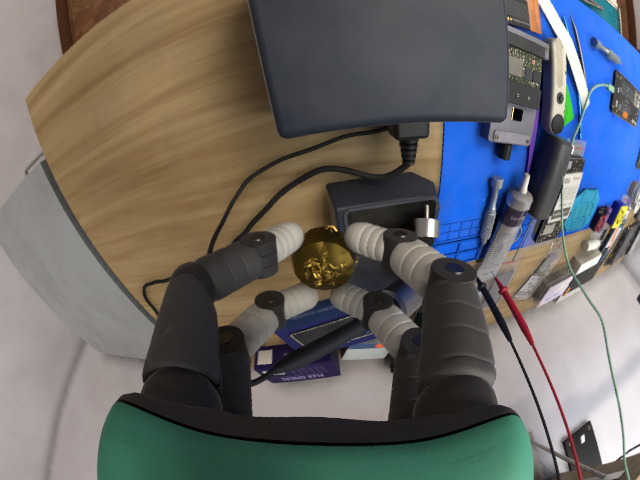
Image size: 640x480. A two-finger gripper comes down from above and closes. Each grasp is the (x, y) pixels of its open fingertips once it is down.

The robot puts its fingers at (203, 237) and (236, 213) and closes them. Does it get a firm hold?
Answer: Yes

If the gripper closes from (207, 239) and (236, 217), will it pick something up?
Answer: Yes

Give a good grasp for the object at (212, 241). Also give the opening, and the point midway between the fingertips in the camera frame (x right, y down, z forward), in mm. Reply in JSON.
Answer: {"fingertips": [[200, 239], [241, 213]], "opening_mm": 53, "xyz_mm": [-89, -12, 206]}

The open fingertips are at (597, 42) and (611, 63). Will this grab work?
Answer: No

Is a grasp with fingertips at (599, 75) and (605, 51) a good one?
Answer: No

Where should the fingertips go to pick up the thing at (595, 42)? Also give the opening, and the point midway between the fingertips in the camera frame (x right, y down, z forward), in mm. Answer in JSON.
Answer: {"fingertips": [[603, 61], [604, 41]], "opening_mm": 34, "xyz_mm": [401, -266, 92]}

